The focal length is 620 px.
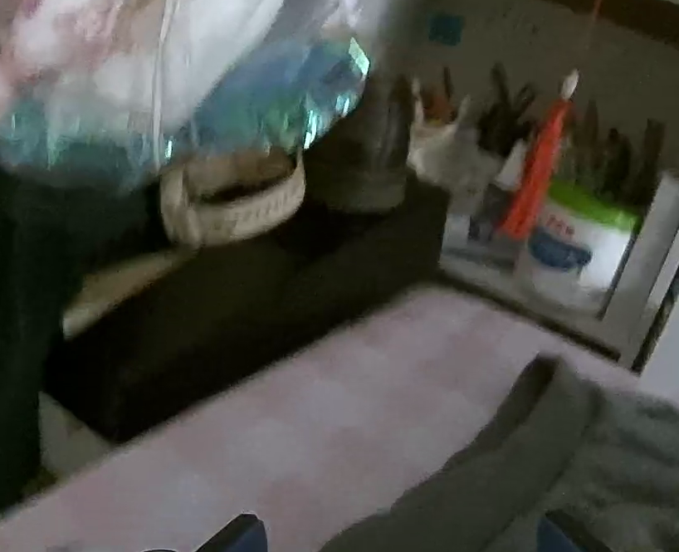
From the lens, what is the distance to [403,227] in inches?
17.49

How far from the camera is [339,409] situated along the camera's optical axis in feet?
0.944

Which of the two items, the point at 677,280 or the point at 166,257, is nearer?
the point at 166,257

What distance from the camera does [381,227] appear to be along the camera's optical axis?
1.351 feet

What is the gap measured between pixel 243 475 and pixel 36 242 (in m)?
0.140

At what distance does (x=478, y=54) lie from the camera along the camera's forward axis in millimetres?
730

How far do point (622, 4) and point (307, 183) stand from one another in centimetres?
37.6

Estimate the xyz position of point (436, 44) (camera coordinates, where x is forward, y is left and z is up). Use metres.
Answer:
(0.757, -0.117, 0.303)

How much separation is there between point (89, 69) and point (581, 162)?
19.23 inches

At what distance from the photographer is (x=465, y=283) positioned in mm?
544

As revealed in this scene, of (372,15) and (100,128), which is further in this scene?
(372,15)

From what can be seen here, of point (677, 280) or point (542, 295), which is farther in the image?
point (542, 295)

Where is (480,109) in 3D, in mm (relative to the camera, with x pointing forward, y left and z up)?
(642, -147, 184)

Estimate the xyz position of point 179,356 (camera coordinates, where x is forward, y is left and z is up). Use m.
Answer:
(0.277, 0.074, -0.035)

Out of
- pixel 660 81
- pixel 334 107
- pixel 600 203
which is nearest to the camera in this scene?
pixel 334 107

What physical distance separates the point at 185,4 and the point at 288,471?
238 mm

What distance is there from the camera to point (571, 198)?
0.496 metres

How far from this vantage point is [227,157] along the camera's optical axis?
1.283 feet

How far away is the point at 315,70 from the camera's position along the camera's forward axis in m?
0.333

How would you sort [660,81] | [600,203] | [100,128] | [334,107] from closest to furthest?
1. [100,128]
2. [334,107]
3. [600,203]
4. [660,81]

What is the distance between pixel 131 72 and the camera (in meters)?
0.290

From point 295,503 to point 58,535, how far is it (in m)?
0.089

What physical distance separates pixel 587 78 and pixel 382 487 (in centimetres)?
60.0
